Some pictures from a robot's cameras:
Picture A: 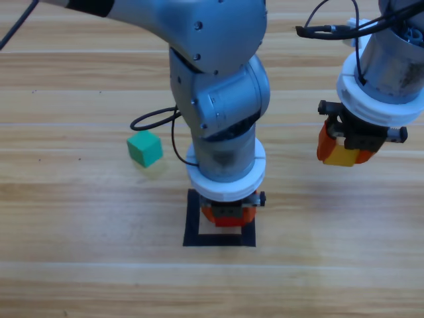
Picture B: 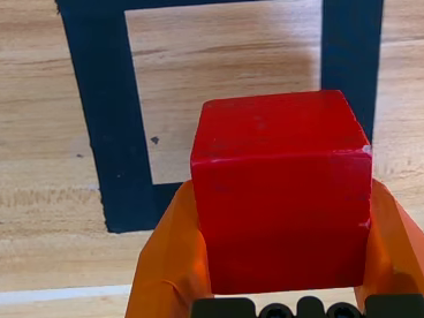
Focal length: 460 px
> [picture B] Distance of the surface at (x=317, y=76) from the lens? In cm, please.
15.2 cm
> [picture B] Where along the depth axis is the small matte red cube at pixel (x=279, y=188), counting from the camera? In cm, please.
10.0 cm
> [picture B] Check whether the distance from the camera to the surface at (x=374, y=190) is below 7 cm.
no
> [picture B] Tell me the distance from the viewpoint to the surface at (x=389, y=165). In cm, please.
16.5 cm
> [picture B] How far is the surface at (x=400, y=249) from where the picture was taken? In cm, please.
9.7 cm
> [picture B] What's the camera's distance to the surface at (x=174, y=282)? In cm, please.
9.6 cm
